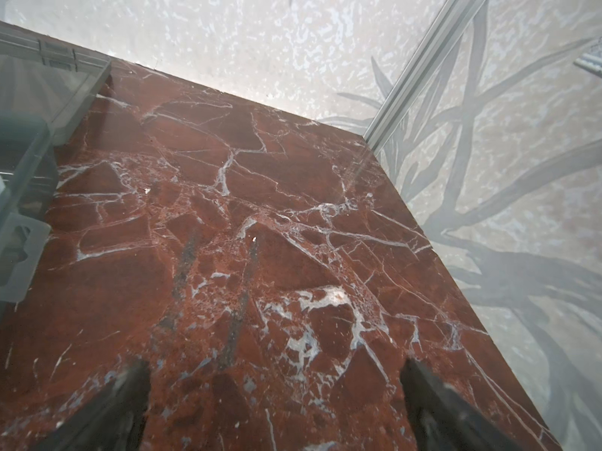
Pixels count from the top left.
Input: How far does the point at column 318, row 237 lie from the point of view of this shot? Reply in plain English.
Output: Along the camera's viewing axis, the point at column 318, row 237 is 26.7 centimeters out.
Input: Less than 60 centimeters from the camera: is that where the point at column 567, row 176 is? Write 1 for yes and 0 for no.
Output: 1
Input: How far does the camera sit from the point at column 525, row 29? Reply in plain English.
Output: From where the picture was taken, the point at column 525, row 29 is about 35.1 centimeters away.
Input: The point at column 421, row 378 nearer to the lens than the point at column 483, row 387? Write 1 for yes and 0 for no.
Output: 1
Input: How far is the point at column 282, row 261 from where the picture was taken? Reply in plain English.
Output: In this image, the depth of the point at column 282, row 261 is roughly 22.6 centimeters.
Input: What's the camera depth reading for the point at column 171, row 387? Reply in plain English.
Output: Judging by eye, the point at column 171, row 387 is 13.4 centimeters from the camera.
